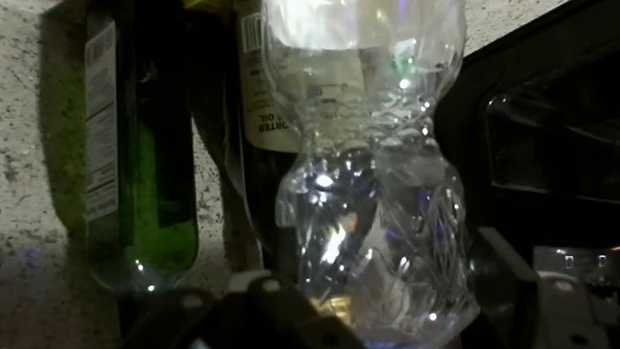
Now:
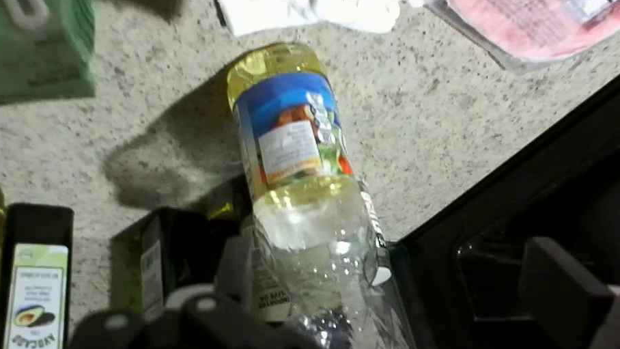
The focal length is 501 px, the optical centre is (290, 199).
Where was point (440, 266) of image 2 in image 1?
[460, 119]
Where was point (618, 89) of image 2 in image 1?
out of view
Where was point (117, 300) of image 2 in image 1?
[51, 102]
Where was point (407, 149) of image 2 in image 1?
out of view
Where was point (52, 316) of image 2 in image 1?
out of view
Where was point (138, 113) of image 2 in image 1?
out of view
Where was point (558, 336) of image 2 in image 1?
on the gripper
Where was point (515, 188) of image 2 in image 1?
[590, 28]
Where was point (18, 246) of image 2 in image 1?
out of view
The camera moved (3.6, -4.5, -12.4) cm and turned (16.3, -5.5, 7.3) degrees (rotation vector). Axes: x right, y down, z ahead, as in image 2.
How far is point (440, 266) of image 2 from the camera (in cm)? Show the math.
In image 1: (460, 119)
Lens distortion: small
Without the rotation = (460, 119) rotated by (-16.3, 5.5, -7.3) degrees = (511, 237)
Shift in x = 511 - 440 = 71 px
Pixels from centre = 511 - 290 = 221 px
Depth = (focal length * move right - pixels from centre * move ahead) / shift = (501 * 3.6 - 221 * (-12.4)) / 71 = (1803.6 - (-2740.4)) / 71 = 4544 / 71 = 64.0 cm
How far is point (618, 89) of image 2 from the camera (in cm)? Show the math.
In image 1: out of view, so can't triangulate
Depth: about 46.6 cm
